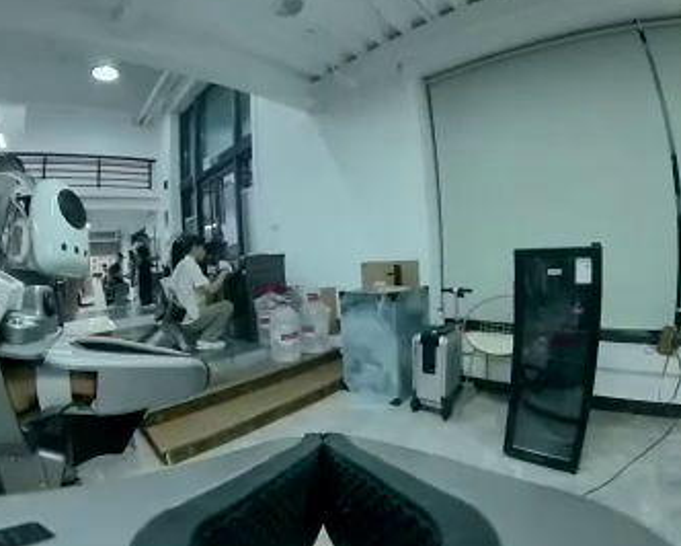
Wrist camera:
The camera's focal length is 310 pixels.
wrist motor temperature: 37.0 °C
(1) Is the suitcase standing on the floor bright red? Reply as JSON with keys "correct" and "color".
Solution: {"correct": false, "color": "silver"}
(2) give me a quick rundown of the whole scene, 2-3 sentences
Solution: It's a bright indoor space with white walls, a raised floor area with steps on the left, and a large pale blind or panel on the right. Part of a robot is at the left edge, and someone in a light shirt crouches near tall dark-framed windows. Large clear plastic containers, a box, a suitcase and a black glass-door cabinet are spread along the wall, with the dark gripper at the bottom.
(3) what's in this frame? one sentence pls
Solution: A wide-angle indoor view with part of a white and grey robot on the left, a person crouching on a raised floor, and assorted items along the wall on the right.
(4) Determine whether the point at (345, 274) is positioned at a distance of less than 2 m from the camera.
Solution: no
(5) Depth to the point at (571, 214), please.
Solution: 1.88 m
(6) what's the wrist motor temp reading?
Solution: The wrist motor temperature reads 37.0 °C.
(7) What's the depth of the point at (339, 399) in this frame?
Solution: 2.20 m
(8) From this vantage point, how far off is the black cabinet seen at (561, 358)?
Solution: 1.19 m
